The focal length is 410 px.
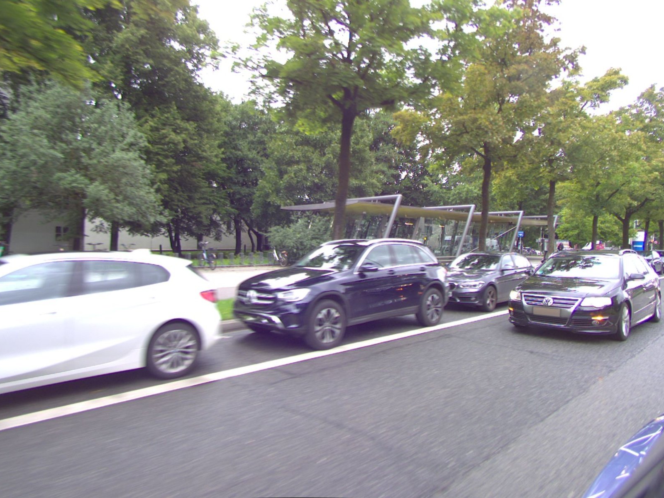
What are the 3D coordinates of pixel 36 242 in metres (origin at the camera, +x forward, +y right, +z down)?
(28.55, -21.54, -0.41)

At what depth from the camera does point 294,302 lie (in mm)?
5880

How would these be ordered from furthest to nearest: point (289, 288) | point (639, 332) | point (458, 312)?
point (458, 312), point (639, 332), point (289, 288)

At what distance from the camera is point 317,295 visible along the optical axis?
5948 mm

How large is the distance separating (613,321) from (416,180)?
154 ft

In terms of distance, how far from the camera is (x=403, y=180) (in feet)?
164

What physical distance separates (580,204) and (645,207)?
350 inches

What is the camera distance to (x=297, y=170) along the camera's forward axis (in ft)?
87.2

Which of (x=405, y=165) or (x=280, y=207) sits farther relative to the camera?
(x=405, y=165)

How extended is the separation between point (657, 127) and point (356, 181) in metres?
21.3

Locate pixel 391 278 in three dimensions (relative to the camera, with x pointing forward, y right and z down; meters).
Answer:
(7.16, 1.01, 0.49)

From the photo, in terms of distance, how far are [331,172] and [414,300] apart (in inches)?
860

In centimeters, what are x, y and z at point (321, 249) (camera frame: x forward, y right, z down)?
(808, -23, 1)

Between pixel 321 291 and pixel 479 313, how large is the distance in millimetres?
5156

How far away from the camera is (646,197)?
29225 mm

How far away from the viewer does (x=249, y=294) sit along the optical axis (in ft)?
20.6

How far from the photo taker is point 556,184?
2602 cm

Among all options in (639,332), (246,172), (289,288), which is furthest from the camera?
(246,172)

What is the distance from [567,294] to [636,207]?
31.0 metres

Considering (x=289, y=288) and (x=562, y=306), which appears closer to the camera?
(x=289, y=288)

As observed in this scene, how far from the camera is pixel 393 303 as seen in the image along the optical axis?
23.8 feet

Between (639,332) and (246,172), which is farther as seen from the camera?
(246,172)

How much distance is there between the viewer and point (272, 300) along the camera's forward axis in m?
5.92
